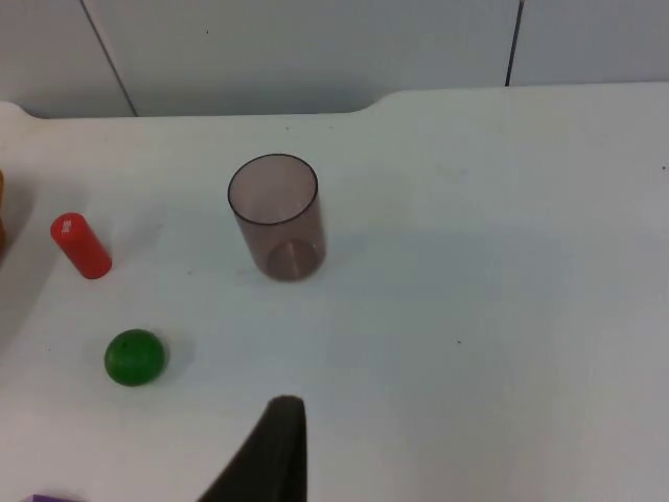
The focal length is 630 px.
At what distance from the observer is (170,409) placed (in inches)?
19.61

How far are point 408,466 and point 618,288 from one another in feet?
0.742

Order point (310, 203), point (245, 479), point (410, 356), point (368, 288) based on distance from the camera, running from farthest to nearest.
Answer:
1. point (368, 288)
2. point (410, 356)
3. point (310, 203)
4. point (245, 479)

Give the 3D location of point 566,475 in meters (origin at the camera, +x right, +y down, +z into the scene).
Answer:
(0.160, 0.142, 0.441)

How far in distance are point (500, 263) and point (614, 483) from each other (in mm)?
192

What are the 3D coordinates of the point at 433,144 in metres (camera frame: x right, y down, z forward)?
(0.099, -0.123, 0.629)

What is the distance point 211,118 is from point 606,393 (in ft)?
1.530

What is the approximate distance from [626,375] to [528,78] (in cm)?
32.5

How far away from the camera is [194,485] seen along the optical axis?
46.3 centimetres

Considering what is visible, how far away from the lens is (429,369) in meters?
0.495

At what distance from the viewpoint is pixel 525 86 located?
0.661m

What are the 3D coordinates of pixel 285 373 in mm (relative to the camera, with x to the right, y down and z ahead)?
(-38, 83, 505)

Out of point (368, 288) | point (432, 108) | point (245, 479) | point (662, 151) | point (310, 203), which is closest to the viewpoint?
point (245, 479)

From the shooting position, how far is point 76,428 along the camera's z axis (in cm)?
49.7

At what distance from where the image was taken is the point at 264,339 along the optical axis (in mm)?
525

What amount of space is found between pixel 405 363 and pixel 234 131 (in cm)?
31.9

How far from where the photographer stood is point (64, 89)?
709mm

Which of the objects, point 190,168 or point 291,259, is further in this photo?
point 190,168

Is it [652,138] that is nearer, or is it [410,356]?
[410,356]

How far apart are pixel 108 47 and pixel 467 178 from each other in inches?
15.21

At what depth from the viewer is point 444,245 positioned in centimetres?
56.1

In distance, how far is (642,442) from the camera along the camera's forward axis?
0.448 metres

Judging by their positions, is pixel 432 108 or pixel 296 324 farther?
pixel 432 108
